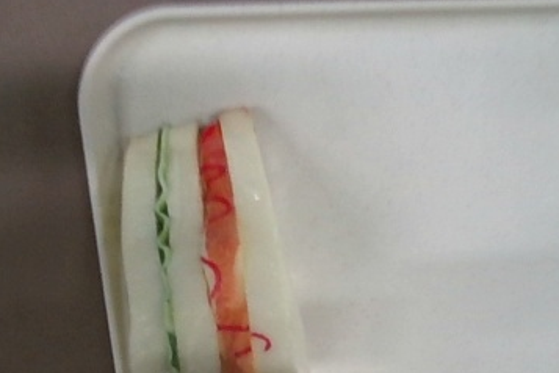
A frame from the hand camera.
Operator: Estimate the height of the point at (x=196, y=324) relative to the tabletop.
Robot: It's 6.8 centimetres up.
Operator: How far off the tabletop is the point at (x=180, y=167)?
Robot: Its height is 2.1 centimetres.
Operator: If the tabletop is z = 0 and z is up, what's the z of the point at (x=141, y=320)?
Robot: Its height is 6.4 centimetres.
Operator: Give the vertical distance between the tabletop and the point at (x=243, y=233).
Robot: Its height is 4.7 centimetres.
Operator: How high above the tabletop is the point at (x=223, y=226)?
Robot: Its height is 4.5 centimetres.
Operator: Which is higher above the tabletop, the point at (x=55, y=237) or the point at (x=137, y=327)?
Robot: It's the point at (x=137, y=327).
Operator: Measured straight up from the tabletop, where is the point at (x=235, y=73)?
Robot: It's 0.0 centimetres up.
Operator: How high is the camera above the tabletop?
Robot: It's 22.8 centimetres up.
